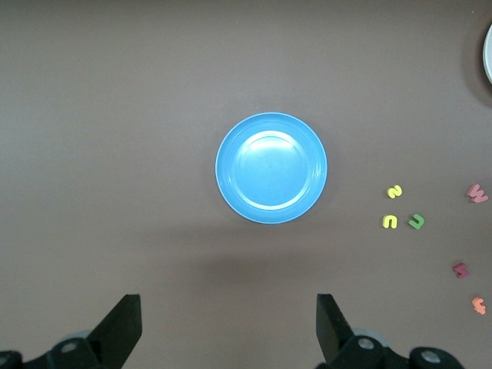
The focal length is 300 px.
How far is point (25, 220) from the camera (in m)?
0.562
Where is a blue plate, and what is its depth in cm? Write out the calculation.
Position in the image: (270, 167)
Edges: (215, 168), (327, 168)
Size in pixels = 327 − 215 = 112 px
Real size ≈ 19.7 cm
Distance = focal length × real size / size in pixels = 300 × 19.7 / 112 = 52.8 cm
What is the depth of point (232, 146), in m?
0.533
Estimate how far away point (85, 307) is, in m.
0.576
